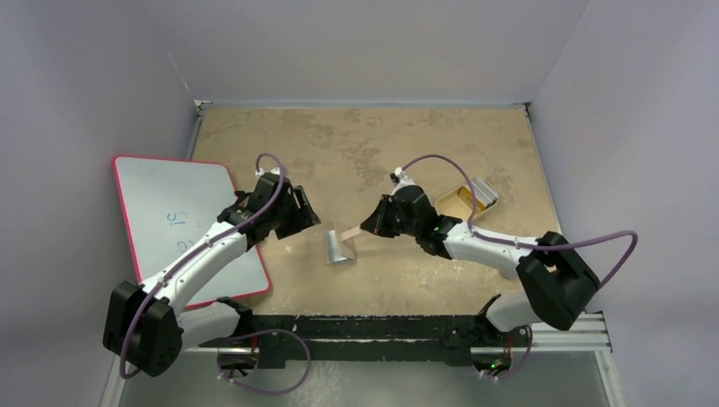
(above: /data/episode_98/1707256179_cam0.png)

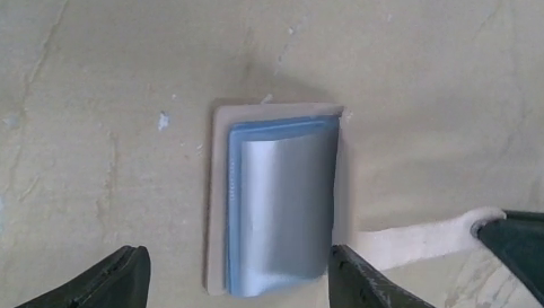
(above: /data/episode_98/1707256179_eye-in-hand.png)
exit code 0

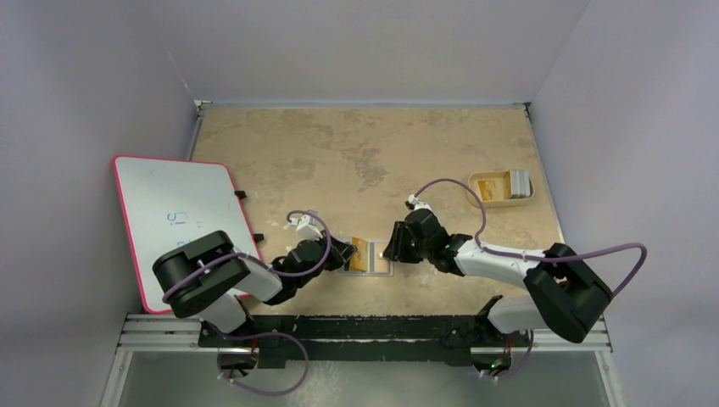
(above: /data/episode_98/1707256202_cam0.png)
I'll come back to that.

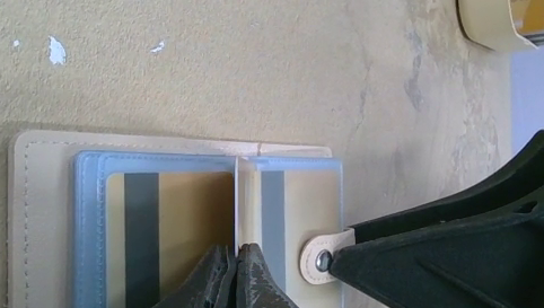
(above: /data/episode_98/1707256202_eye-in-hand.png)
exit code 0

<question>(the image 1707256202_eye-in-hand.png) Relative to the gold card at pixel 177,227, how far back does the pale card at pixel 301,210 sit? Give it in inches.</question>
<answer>2.2</answer>
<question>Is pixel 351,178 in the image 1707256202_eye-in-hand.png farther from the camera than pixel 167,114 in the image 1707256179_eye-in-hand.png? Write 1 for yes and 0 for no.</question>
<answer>1</answer>
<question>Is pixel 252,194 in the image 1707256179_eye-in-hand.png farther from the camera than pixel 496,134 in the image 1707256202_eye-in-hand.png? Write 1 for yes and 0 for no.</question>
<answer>0</answer>
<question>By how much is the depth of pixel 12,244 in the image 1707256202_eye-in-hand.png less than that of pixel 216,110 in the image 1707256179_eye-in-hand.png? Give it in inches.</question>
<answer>4.7</answer>
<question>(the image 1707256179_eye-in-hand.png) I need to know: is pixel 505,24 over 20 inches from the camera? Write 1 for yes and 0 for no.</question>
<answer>0</answer>
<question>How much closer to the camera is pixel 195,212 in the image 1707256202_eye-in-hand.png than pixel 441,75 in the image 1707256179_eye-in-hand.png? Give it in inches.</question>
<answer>5.5</answer>
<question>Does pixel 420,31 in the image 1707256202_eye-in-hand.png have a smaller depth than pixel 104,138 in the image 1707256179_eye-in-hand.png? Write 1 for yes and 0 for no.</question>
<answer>0</answer>
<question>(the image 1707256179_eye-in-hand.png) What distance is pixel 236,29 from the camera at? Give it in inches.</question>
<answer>9.1</answer>
